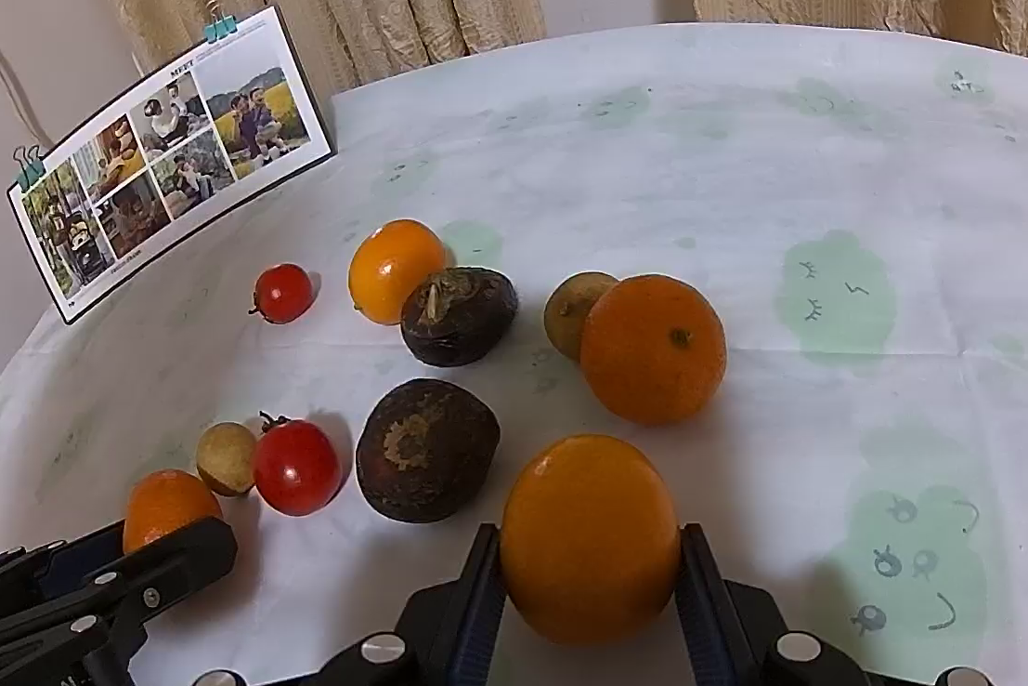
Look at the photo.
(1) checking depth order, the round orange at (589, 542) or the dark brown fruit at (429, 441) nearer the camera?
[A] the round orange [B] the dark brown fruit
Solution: [A]
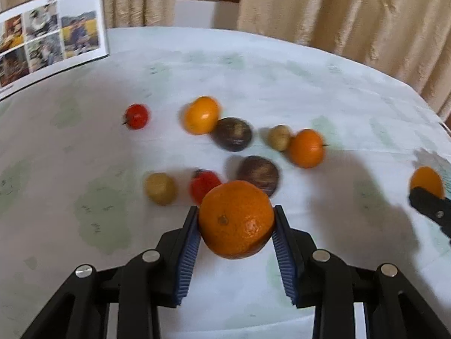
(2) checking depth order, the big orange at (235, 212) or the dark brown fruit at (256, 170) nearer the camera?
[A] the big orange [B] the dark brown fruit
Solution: [A]
